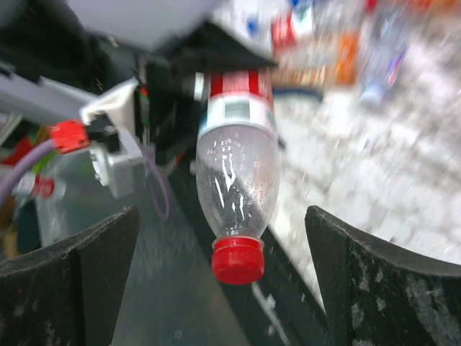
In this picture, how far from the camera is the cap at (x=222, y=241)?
Approx. 185 mm

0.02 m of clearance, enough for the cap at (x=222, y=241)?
Nope

